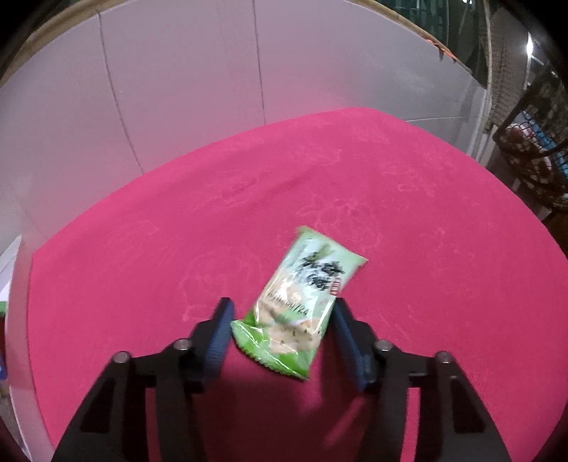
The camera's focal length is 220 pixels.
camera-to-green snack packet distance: 0.111 metres
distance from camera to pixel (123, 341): 0.107 metres
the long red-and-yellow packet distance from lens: not in view
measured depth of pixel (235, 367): 0.102 metres
